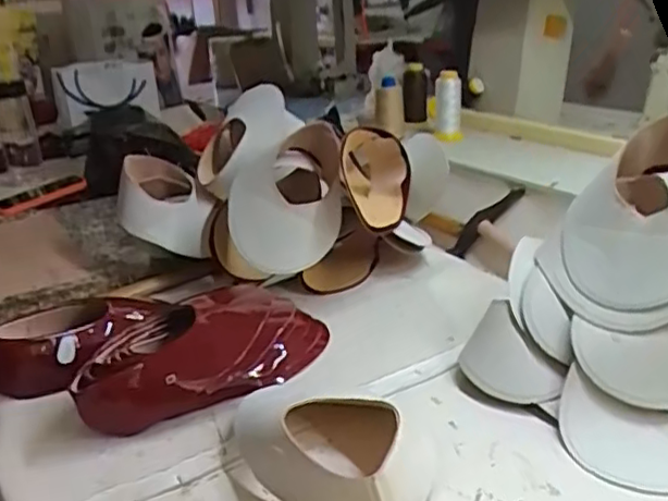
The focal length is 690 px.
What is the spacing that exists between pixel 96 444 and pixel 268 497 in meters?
0.18

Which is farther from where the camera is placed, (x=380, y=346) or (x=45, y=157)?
(x=45, y=157)

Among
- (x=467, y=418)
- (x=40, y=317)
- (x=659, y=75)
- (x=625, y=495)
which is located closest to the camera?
(x=625, y=495)

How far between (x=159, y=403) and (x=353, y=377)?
0.628ft

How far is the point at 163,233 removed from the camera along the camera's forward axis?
101.2cm

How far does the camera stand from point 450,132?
133.5cm

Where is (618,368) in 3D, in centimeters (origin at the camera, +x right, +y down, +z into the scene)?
(25.2, 10.5, 60.7)

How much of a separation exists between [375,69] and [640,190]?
85.6cm

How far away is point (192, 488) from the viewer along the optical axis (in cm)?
56.1

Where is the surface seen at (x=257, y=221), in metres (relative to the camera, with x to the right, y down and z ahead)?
(-0.096, -0.036, 0.859)

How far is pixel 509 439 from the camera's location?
1.950ft

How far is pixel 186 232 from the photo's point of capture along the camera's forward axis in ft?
3.35

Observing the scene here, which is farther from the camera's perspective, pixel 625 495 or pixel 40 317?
pixel 40 317

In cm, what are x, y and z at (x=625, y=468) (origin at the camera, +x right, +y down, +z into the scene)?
(23.7, 17.7, 55.7)

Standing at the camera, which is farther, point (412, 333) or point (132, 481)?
point (412, 333)

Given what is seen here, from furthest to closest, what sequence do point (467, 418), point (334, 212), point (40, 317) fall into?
point (334, 212) > point (40, 317) > point (467, 418)

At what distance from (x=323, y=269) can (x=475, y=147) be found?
0.53 meters

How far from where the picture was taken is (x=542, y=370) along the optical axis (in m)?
0.64

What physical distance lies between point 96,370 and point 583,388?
0.44 m

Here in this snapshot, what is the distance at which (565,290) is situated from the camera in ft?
2.18

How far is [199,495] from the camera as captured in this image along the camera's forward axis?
1.818ft

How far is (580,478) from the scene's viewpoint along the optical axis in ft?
1.79

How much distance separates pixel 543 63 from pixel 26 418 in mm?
1161
